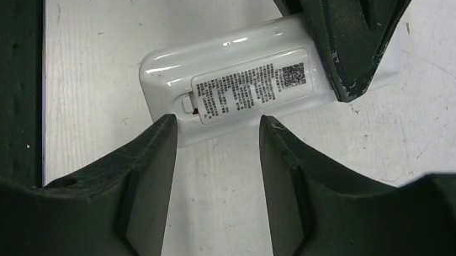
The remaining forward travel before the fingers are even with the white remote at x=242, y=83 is 16 mm.
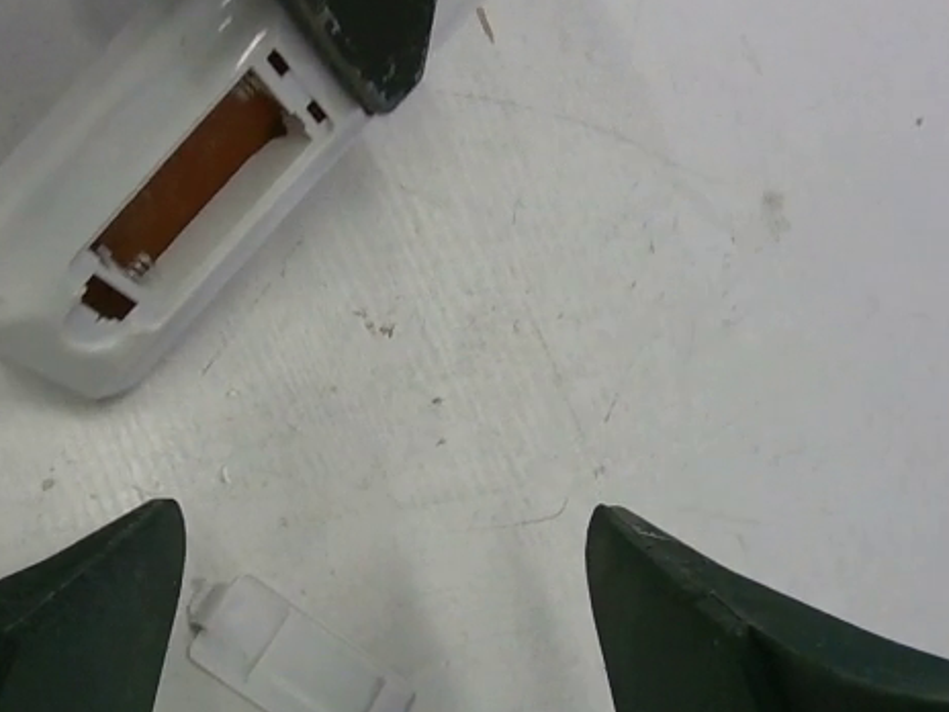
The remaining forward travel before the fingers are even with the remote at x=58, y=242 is 35 mm.
